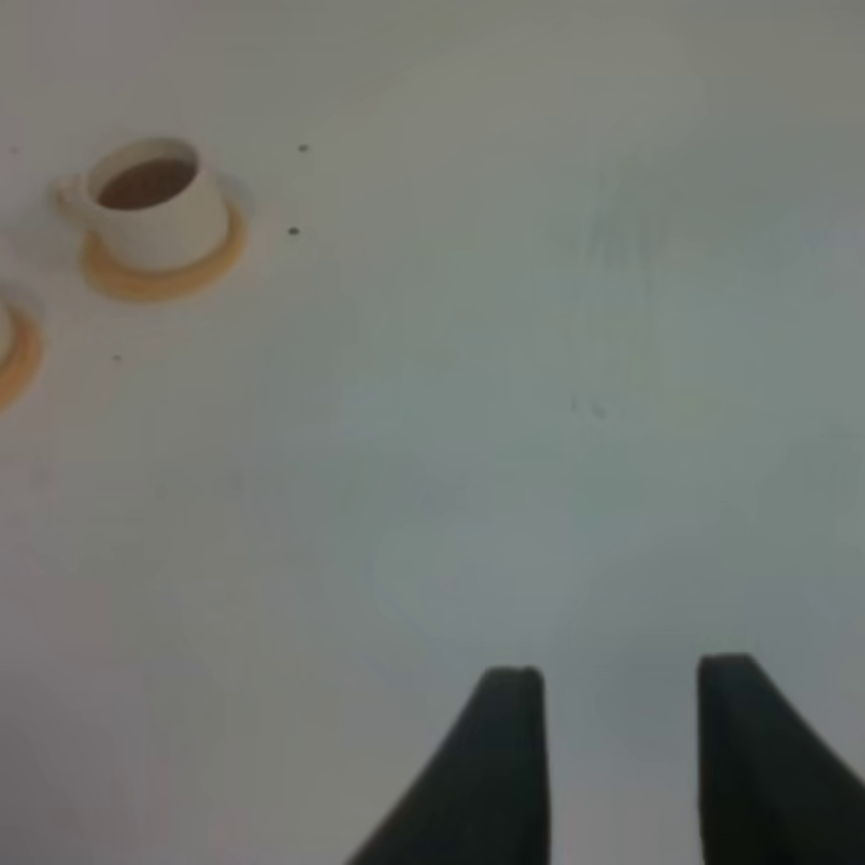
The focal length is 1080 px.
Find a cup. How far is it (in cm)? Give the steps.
Location: (152, 202)
Endpoints: (116, 152), (182, 267)
Size in the image = √((182 - 116)² + (267 - 152)²) = 133 px
Physical size ≈ 5.7 cm
Distance = focal length × physical size / size in the image = 1080 × 5.7 / 133 = 46.3 cm
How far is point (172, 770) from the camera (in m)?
0.10
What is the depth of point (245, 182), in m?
0.55
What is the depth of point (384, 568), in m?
0.41
